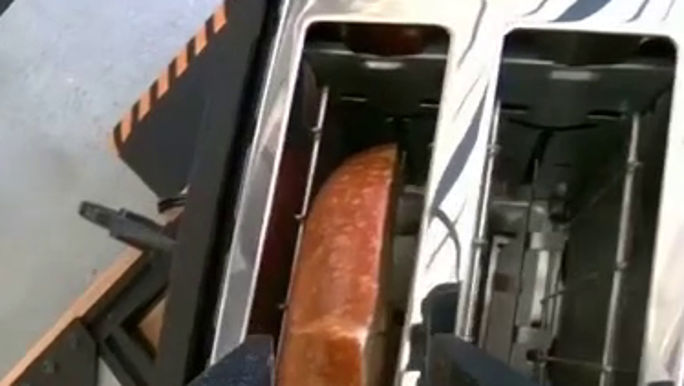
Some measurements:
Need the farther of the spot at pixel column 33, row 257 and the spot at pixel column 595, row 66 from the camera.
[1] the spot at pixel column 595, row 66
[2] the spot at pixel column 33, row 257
[2] the spot at pixel column 33, row 257
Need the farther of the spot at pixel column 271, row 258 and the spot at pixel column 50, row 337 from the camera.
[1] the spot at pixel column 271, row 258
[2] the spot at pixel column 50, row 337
[2] the spot at pixel column 50, row 337
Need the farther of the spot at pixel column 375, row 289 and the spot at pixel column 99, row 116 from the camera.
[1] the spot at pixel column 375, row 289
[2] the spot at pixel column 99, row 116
[2] the spot at pixel column 99, row 116
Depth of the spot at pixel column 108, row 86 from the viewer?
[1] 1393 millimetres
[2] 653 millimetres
[1] 1393 millimetres
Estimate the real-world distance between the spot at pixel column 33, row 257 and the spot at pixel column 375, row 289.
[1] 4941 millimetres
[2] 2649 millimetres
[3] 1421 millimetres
[3] 1421 millimetres
